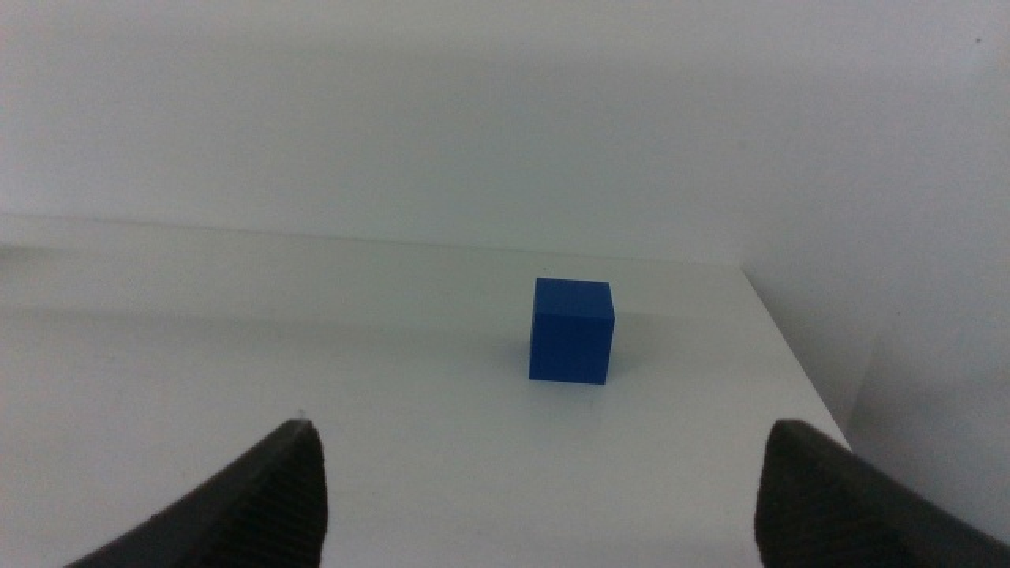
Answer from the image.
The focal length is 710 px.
Tell me the distance from the viewpoint to the blue cube near (572, 330). -> It's about 17.4 in away.
How wide is the blue cube near (572, 330) from the gripper's point of view? -> 1.9 in or so.
